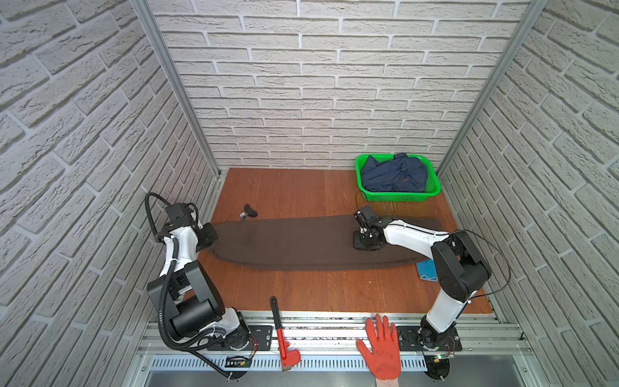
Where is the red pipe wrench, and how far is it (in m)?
(289, 355), 0.710 m
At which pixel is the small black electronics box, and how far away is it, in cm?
(231, 361), 73.8 cm
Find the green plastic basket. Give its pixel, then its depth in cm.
(433, 187), 110.3 cm
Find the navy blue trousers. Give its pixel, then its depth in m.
(404, 173), 1.143 m
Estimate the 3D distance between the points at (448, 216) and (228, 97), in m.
1.10
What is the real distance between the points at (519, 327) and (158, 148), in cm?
137.6
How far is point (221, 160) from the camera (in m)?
1.22
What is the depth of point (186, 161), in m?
0.99
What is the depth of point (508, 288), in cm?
82.6
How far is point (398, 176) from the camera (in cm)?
115.0
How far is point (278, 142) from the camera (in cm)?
114.3
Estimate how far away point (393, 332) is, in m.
0.76
